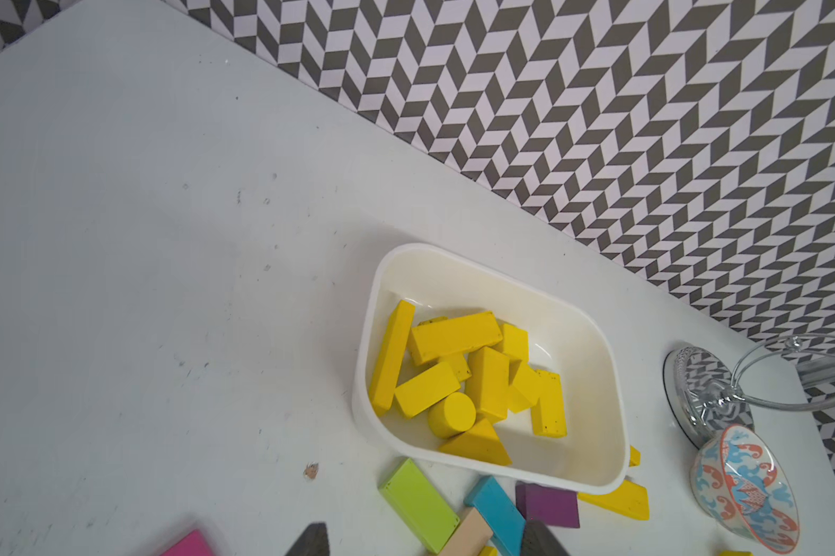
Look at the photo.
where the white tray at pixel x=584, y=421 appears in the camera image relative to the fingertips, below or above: above
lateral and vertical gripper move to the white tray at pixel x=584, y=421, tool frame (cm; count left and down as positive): -17.9, 15.3
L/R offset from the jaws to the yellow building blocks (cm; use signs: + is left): -4.3
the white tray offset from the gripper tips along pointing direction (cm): 21.5
